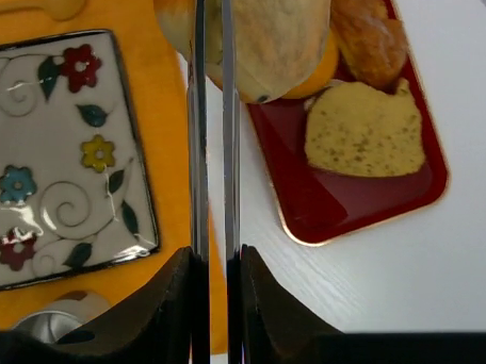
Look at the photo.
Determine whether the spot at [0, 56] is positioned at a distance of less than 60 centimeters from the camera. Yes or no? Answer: yes
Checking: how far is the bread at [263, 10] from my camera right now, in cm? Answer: 17.6 centimeters
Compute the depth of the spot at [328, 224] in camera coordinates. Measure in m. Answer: 0.399 meters
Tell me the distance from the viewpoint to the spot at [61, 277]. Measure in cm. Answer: 36.9 centimeters
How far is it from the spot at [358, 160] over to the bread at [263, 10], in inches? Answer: 9.4 inches
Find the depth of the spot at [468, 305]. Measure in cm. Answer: 41.4 centimeters
